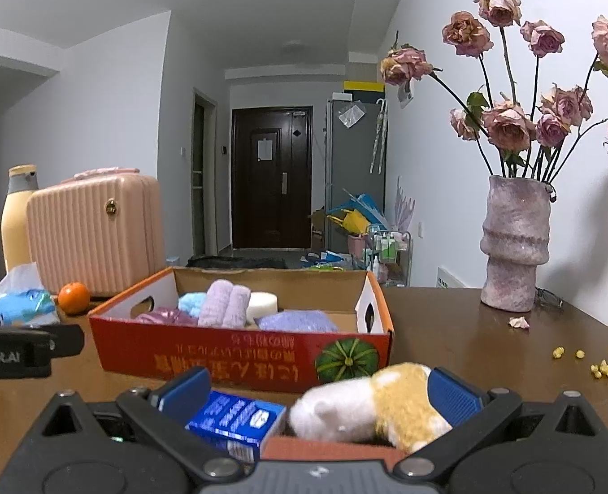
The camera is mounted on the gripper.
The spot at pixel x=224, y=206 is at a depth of 4.70 metres.
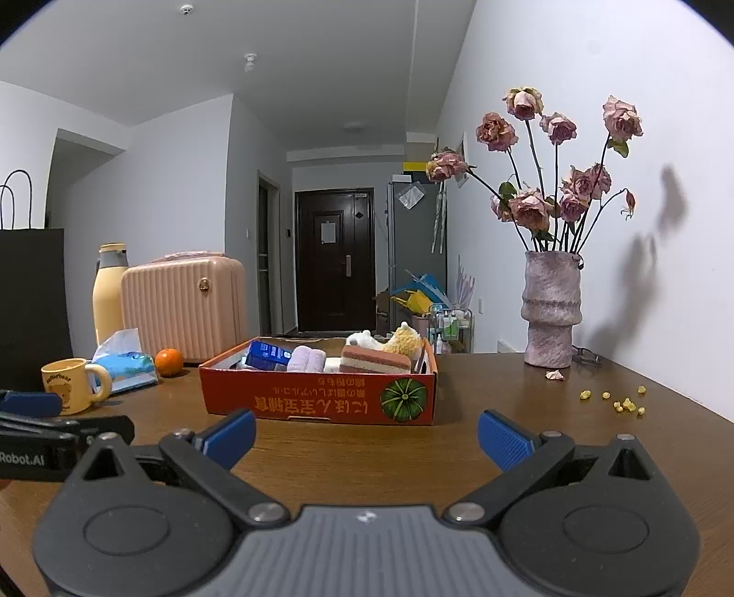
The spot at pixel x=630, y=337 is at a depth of 0.60 metres.
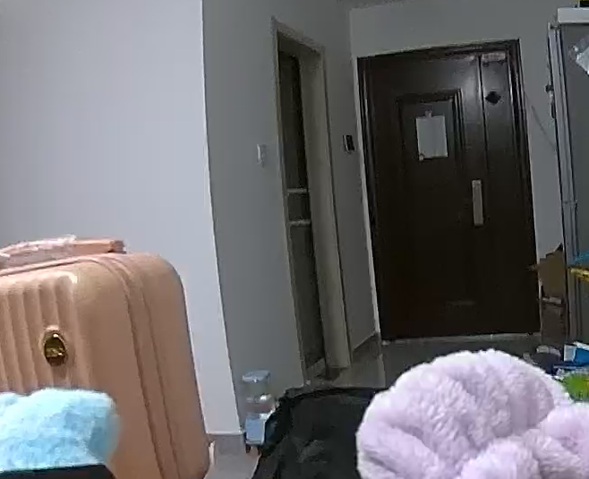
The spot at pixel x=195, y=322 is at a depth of 2.93 metres.
